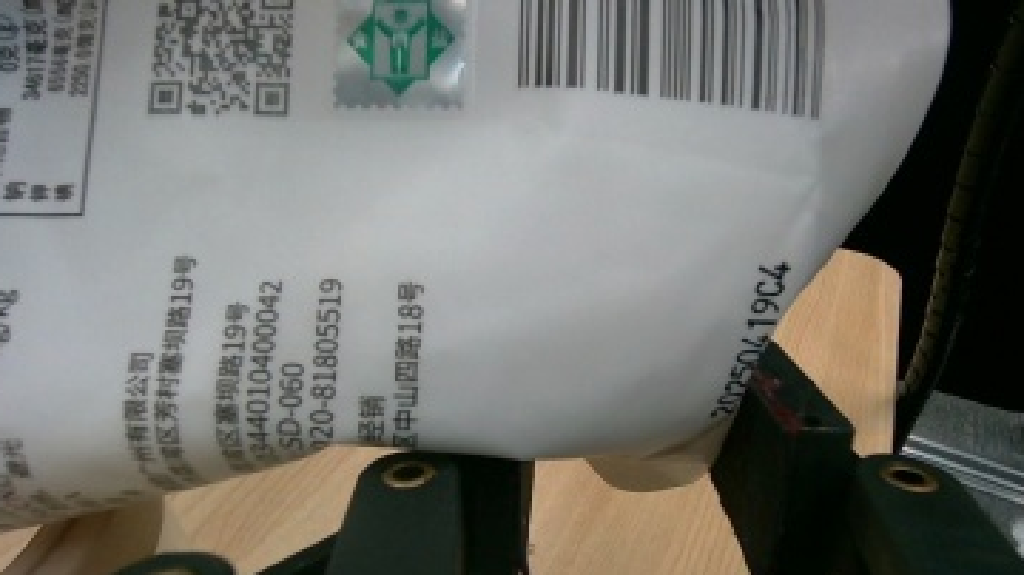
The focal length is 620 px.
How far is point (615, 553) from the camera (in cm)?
19.8
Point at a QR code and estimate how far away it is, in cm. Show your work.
Position in the image: (223, 38)
Edges: (155, 58), (291, 58)
Size in pixels = 291 − 155 = 136 px
Physical size ≈ 1.3 cm
Depth = focal length × physical size ÷ size in pixels = 620 × 1.3 ÷ 136 = 5.9 cm
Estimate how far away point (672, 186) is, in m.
0.060
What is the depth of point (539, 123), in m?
0.058
